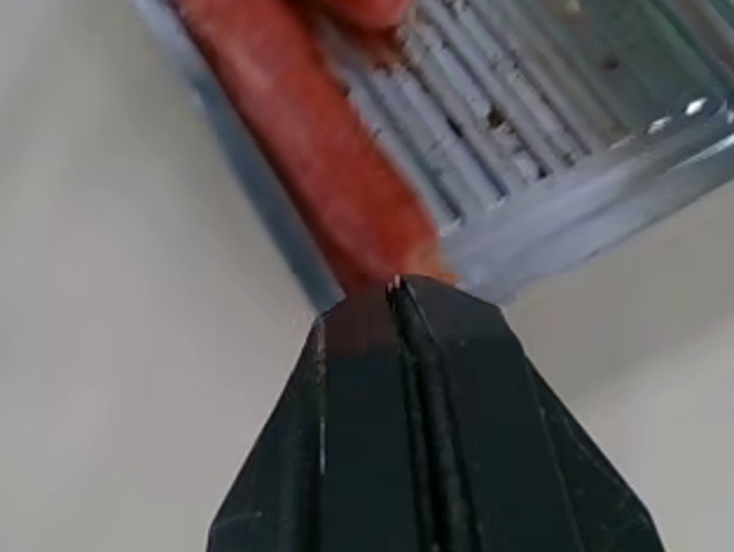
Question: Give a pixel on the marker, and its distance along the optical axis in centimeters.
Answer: Not in this picture

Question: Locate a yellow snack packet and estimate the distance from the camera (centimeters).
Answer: Can't see any yellow snack packet

